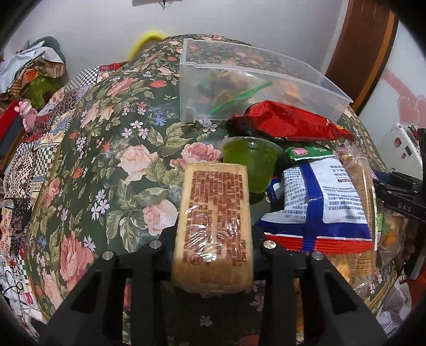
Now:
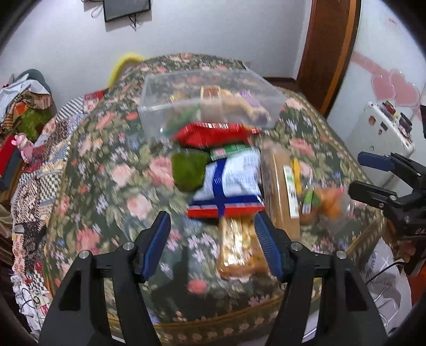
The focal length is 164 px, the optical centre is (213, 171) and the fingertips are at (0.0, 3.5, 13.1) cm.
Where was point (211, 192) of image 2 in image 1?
[302, 214]
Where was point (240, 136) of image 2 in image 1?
[327, 136]
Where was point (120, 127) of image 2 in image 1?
[141, 95]
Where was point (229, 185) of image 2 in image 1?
[332, 206]
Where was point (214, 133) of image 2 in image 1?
[298, 122]
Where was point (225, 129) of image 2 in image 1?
[312, 120]
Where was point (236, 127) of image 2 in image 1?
[324, 121]
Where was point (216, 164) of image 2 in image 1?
[300, 170]
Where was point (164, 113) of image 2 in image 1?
[213, 81]
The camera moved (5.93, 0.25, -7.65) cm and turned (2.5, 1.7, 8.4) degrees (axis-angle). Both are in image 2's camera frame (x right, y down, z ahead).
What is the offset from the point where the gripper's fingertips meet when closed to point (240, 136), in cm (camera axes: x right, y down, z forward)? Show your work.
In image 1: (327, 136)
Lens distortion: too large to triangulate
Depth ≈ 19.9 cm
Right of the camera ≈ 3.4 cm
Down from the camera ≈ -4.4 cm
Offset = (right, down, depth) − fingertips = (3.4, -4.4, 19.9) − (0.0, 3.5, 13.1) = (3.4, -7.9, 6.8) cm
Between the fingers? no
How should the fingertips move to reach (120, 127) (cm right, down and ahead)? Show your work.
In image 1: (141, 95)
Lens distortion: too large to triangulate
Depth ≈ 28.1 cm
Right of the camera ≈ -18.5 cm
Down from the camera ≈ -8.8 cm
Offset = (right, down, depth) − fingertips = (-18.5, -8.8, 28.1) − (0.0, 3.5, 13.1) = (-18.5, -12.3, 15.0) cm
Between the fingers? no
